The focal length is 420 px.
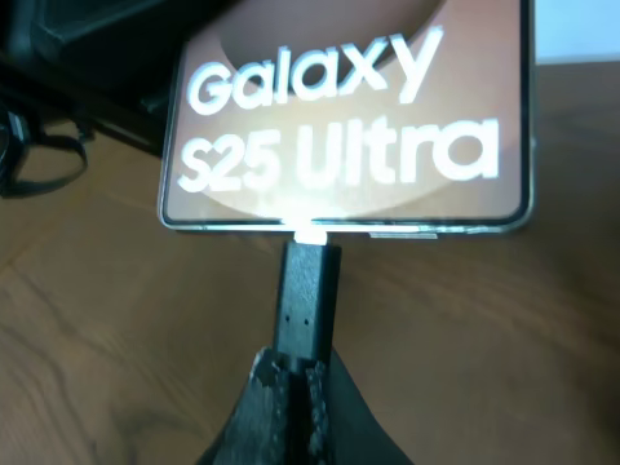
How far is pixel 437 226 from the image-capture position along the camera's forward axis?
2.91 inches

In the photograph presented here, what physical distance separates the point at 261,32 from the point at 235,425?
8.0cm

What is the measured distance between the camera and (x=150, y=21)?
0.306 ft

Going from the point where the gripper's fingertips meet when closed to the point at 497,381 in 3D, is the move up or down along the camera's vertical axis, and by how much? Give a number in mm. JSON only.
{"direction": "down", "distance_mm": 65}

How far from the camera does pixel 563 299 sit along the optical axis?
1.003 feet

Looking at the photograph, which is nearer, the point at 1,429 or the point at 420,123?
the point at 420,123

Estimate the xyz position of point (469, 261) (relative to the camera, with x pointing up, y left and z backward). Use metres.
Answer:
(-0.024, -0.133, -0.356)

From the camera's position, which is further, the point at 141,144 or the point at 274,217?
the point at 141,144

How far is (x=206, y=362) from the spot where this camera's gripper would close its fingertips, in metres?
0.320

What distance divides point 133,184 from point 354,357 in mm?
539

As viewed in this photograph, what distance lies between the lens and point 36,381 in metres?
0.464

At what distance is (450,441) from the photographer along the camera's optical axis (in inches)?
10.70

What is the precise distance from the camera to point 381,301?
0.362 m

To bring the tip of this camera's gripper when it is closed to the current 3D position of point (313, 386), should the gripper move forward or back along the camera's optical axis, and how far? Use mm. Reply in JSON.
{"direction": "back", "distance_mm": 20}

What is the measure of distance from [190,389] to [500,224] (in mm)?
365

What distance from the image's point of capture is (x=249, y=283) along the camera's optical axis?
1.434ft

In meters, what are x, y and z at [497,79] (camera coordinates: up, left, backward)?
(0.027, -0.033, -0.074)

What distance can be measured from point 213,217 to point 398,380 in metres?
0.262

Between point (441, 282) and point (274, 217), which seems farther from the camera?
point (441, 282)

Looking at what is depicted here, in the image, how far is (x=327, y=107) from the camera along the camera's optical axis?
85mm

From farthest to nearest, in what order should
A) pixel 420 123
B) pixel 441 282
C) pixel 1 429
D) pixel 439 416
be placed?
pixel 1 429, pixel 441 282, pixel 439 416, pixel 420 123

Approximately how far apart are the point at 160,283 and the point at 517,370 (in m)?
0.381

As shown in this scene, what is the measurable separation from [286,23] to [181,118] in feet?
0.104

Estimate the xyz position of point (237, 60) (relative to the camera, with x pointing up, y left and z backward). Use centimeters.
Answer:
(3.9, 1.7, -9.4)

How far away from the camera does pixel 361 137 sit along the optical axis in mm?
82

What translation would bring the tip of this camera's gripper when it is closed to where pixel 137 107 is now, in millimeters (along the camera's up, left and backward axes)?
(70, 45, -23)

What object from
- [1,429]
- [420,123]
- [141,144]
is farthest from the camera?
[1,429]
